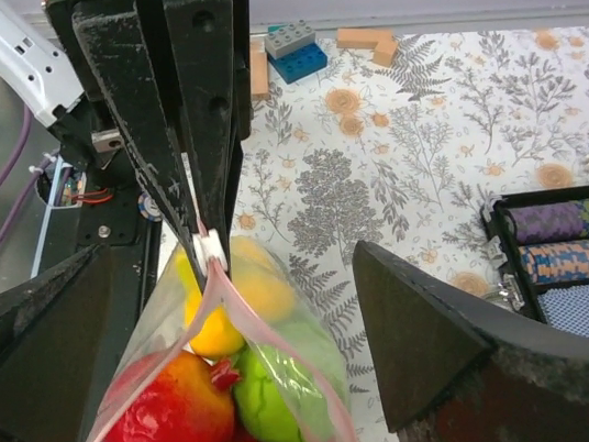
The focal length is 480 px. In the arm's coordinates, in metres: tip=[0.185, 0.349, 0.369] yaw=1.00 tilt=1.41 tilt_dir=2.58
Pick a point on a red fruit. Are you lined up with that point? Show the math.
Red fruit: at (177, 419)
Spot straight below the gripper: (240, 282)
Offset right in the image ~ -0.041 m
Offset up in the image ~ -0.036 m
Image right, in the arm's axes = (cos(yaw), sin(yaw)) = (cos(1.00), sin(1.00)) = (0.540, 0.841)
Image up, in the arm's axes = (-sin(yaw), cos(yaw)) = (-0.841, 0.540)
Move = offset right * image right + offset up * image up = -0.041 * (0.540, 0.841) + (-0.036) * (-0.841, 0.540) = (0.008, -0.054) m
Target = tip + move = (0.185, 0.349) + (0.008, -0.054) = (0.193, 0.295) m
Length of the move = sqrt(0.008**2 + (-0.054)**2) = 0.055 m
Lined up (within 0.02 m)? 0.055 >= 0.02, so no
